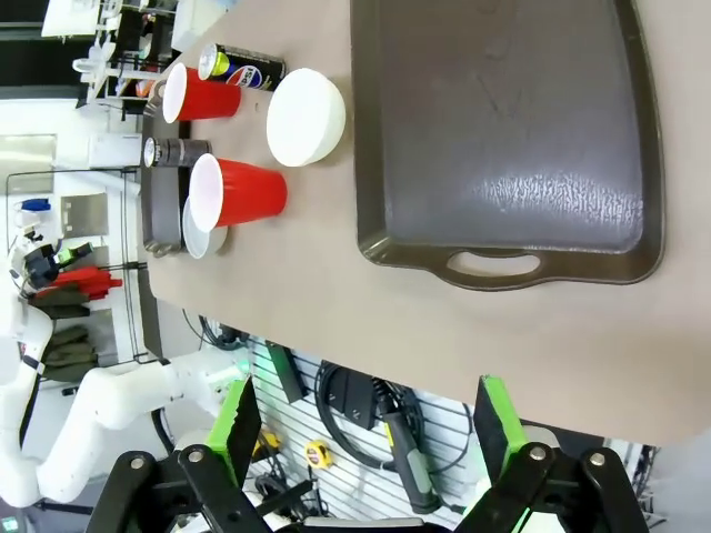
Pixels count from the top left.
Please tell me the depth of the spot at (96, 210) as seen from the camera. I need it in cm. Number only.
344.5
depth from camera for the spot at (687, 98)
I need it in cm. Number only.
20.1
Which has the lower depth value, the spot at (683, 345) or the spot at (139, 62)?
spot at (683, 345)
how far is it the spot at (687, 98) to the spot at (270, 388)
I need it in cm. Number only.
91.7
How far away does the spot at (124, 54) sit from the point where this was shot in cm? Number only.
223.5
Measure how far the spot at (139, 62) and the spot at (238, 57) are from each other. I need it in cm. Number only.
269.7
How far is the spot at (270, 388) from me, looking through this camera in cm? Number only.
90.1
